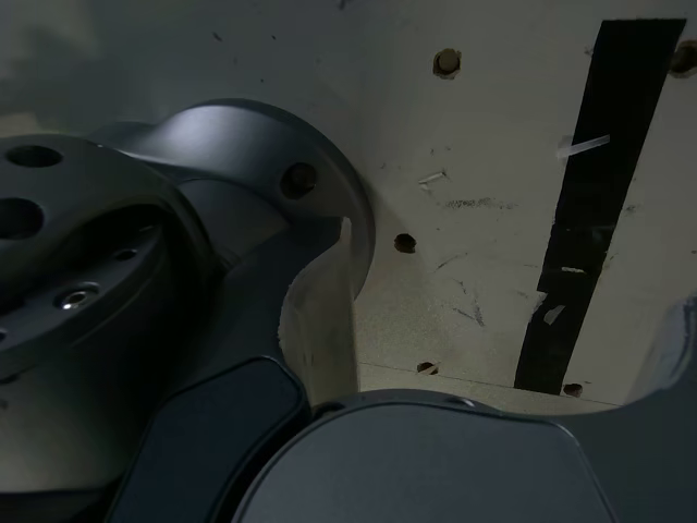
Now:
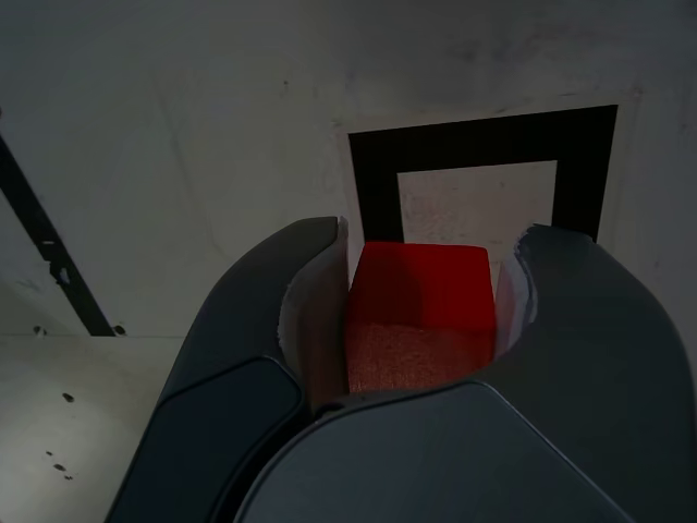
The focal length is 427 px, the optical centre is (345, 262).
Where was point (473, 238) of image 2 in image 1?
out of view
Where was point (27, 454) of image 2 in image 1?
hidden
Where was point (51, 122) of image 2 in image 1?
out of view
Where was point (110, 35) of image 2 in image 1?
out of view
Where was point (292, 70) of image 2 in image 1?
out of view
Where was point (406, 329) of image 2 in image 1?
out of view
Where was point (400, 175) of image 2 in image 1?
out of view
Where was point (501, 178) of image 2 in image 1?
out of view
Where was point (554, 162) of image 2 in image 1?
out of view
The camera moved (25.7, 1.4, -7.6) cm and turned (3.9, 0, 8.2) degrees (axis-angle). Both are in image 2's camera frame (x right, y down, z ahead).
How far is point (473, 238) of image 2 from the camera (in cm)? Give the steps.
Match in image 1: out of view, so can't triangulate
Estimated depth ≈ 18.6 cm
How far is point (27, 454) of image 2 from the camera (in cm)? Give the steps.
Match in image 1: hidden, so can't triangulate
Estimated depth ≈ 38.2 cm
